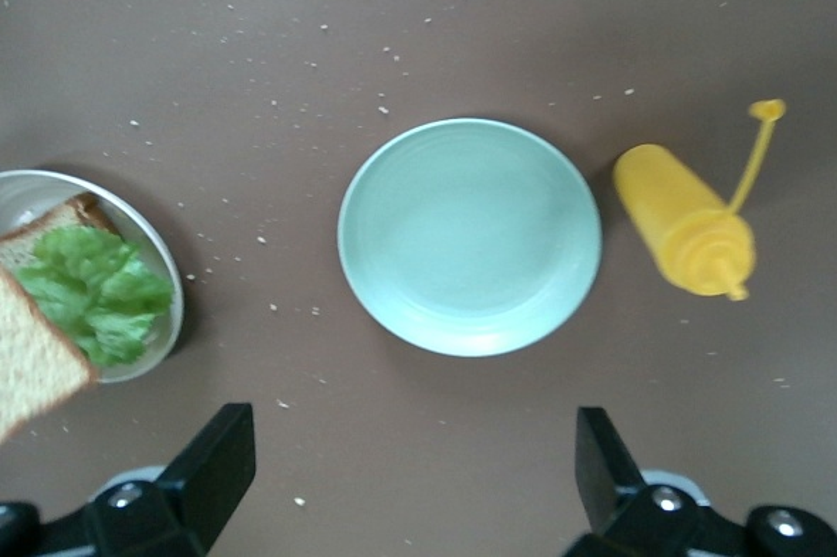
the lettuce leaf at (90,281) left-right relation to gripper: left
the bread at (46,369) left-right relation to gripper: left
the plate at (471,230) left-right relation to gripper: right
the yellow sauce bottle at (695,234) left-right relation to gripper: right
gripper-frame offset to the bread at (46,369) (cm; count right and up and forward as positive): [-24, -5, 16]
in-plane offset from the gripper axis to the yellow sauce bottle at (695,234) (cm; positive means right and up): [13, 4]
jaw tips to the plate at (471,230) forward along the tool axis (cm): 28
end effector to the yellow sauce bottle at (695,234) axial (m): 0.12
